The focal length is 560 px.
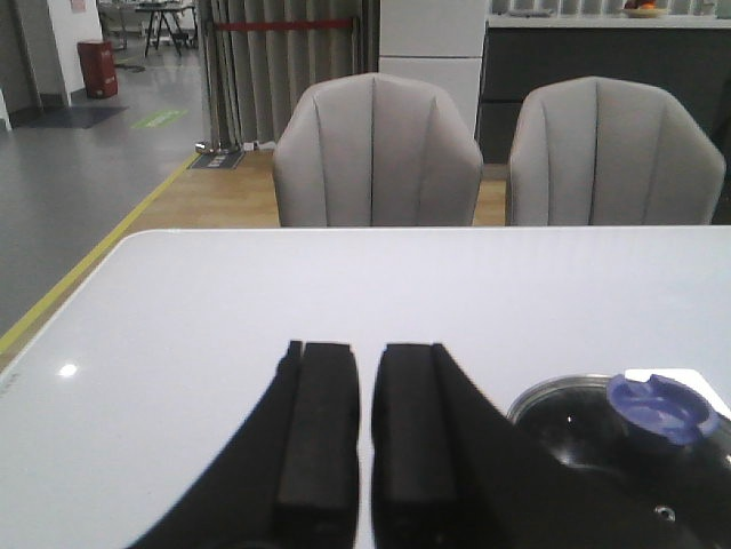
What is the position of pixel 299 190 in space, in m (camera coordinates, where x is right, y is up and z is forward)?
(-0.145, 0.127, 1.216)

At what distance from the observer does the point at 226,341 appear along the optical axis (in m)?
0.615

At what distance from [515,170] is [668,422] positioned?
0.912m

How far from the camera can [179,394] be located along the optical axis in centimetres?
53.8

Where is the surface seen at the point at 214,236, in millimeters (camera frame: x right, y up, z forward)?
(-232, 19, 856)

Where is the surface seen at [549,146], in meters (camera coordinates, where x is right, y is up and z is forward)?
(0.413, 0.229, 1.265)

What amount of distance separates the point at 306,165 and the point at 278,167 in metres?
0.067

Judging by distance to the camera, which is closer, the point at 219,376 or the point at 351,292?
the point at 219,376

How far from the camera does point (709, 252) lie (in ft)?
2.702

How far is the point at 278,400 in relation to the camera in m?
0.094

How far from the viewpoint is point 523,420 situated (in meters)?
0.400

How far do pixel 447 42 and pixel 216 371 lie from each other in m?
2.513

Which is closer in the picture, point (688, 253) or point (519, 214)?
point (688, 253)

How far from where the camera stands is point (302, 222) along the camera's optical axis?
1.243m

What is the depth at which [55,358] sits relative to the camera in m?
0.584

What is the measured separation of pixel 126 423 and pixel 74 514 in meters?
0.093

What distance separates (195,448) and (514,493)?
0.456 meters

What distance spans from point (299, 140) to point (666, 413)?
978 millimetres

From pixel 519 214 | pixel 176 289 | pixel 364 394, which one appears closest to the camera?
pixel 364 394

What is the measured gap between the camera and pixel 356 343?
614 mm

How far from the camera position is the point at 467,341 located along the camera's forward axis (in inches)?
24.39

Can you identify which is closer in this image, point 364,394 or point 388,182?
point 364,394

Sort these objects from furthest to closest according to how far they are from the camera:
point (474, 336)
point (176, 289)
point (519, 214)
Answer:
1. point (519, 214)
2. point (176, 289)
3. point (474, 336)
